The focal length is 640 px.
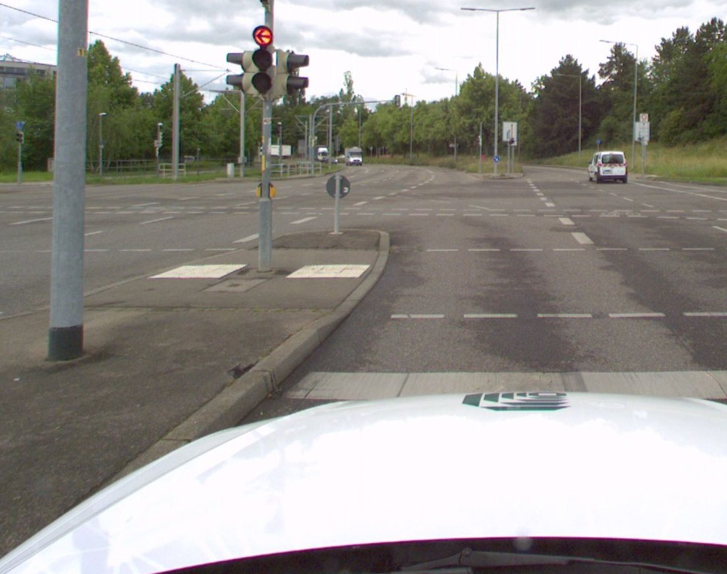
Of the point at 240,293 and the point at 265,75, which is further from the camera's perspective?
the point at 265,75

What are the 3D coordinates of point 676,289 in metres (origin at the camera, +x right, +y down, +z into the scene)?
(3.49, 0.10, 6.72)

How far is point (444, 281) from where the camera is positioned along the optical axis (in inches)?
307

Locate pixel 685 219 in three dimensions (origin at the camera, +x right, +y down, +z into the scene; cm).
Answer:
(727, -135, 1333)

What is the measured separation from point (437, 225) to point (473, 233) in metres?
1.87

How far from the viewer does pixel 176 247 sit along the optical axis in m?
11.8

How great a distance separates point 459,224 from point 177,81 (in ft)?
219

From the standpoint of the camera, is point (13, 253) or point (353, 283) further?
point (13, 253)

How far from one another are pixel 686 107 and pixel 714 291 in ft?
223

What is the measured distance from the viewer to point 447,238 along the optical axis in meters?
11.6

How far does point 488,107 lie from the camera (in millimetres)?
59979

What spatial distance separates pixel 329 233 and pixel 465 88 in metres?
60.1

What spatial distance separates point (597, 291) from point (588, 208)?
11268mm

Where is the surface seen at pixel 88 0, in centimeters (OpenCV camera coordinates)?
(-188, -197, 464)

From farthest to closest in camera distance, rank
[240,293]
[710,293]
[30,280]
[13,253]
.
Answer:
1. [13,253]
2. [30,280]
3. [240,293]
4. [710,293]

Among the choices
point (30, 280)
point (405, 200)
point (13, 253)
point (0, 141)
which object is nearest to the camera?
point (30, 280)

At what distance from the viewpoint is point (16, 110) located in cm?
6295

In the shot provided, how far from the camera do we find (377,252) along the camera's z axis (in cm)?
1007

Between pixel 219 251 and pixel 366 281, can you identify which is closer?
pixel 366 281

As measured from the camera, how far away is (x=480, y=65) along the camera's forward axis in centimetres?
5970

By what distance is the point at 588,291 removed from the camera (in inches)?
269

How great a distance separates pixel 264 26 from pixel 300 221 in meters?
7.50

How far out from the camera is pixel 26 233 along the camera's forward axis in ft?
49.4
